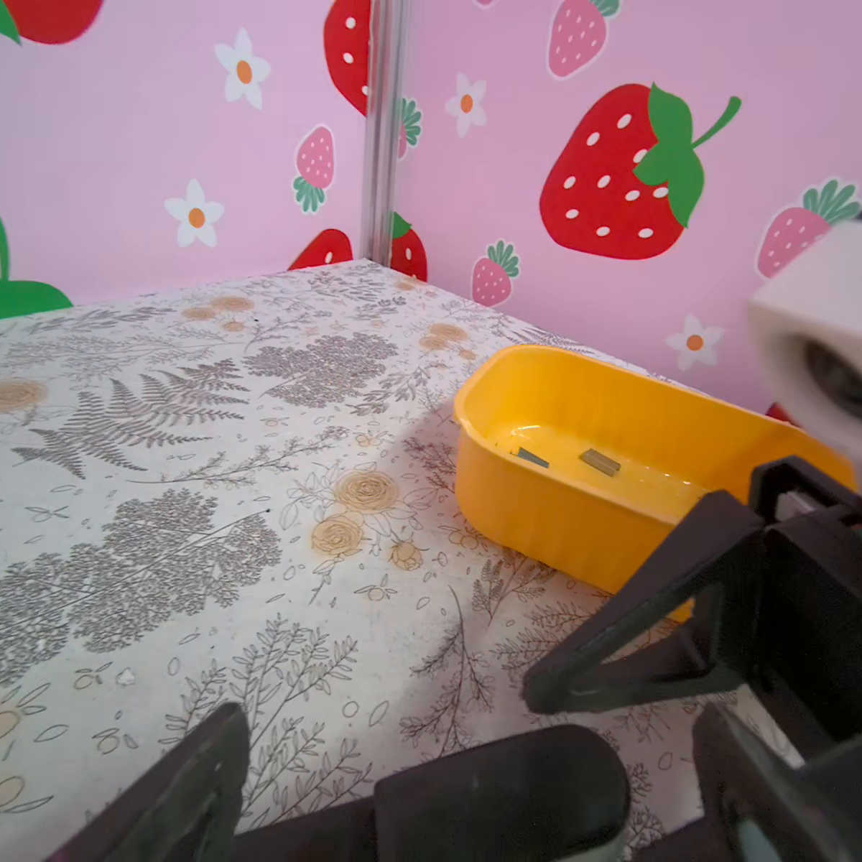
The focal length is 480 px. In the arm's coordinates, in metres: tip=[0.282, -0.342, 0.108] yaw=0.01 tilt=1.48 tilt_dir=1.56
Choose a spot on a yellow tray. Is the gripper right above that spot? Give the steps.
Yellow tray: pixel (549, 402)
Where the gripper would land: (449, 823)
Gap right in the picture ≈ 0.074 m
Gap up in the picture ≈ 0.286 m
Picture right, in the arm's axes = (cos(yaw), sin(yaw)) = (cos(0.01), sin(0.01)) = (1.000, 0.010)
Picture up, in the arm's axes = (-sin(yaw), cos(yaw)) = (-0.010, 1.000)
Move = gap right * picture right + gap up * picture up = 0.074 * (1.000, 0.010) + 0.286 * (-0.010, 1.000) = (0.071, 0.287) m
Goal = tip + move = (0.282, -0.342) + (0.071, 0.287) = (0.353, -0.055) m
Distance to move = sqrt(0.071^2 + 0.287^2) = 0.296 m
Lined up (within 0.02 m)? 0.296 >= 0.02, so no
